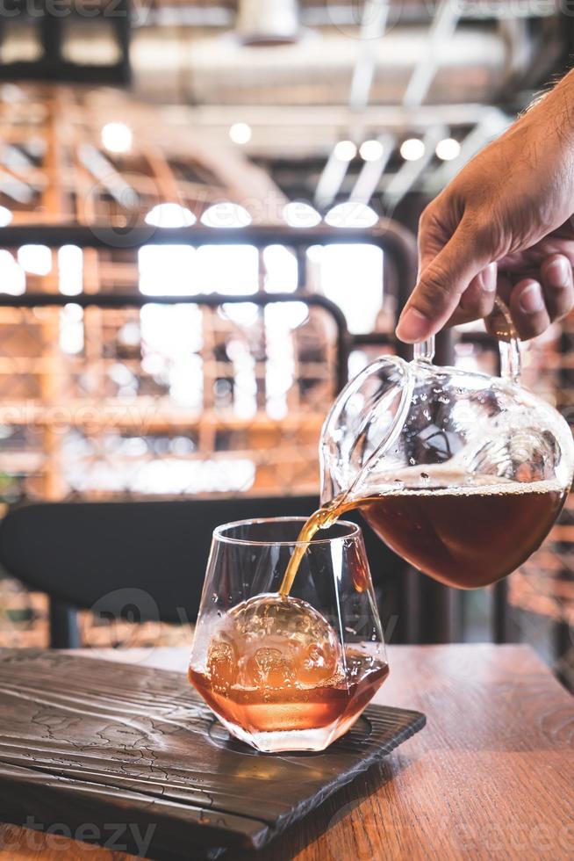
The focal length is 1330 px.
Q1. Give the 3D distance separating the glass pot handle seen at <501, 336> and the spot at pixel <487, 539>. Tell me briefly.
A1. Best guess: 11.4 cm.

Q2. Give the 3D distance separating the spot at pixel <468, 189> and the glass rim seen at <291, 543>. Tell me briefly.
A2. Best guess: 22.0 cm.

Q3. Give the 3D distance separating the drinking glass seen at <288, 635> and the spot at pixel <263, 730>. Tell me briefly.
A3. Best guess: 4.3 cm.

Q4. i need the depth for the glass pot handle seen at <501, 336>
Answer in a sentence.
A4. It's 66.5 cm away.

